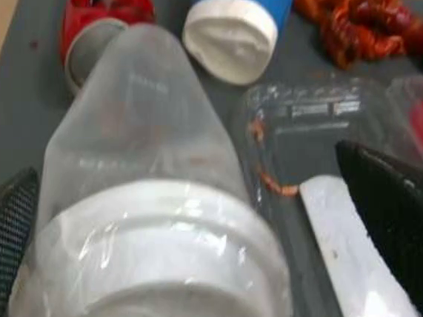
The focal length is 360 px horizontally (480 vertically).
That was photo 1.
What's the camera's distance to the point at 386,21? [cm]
33.5

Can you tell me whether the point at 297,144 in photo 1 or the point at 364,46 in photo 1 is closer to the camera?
point at 297,144 in photo 1

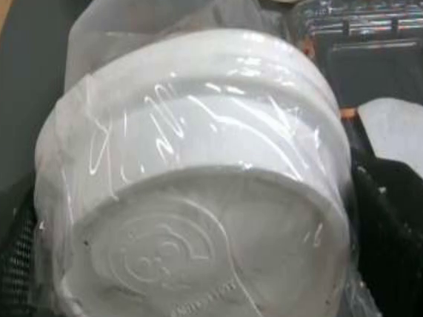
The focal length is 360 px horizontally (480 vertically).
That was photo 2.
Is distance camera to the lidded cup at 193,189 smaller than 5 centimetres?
No

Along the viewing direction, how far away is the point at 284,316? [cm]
10.8

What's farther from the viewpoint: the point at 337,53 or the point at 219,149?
point at 337,53

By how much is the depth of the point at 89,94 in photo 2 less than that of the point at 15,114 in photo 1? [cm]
13.8

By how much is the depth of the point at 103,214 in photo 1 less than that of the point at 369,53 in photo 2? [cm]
13.0

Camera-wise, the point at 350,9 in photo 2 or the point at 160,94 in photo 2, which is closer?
point at 160,94 in photo 2

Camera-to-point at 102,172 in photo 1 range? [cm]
11.4

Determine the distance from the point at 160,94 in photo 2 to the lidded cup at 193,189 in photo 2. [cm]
1.8

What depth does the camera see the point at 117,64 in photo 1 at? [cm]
17.7

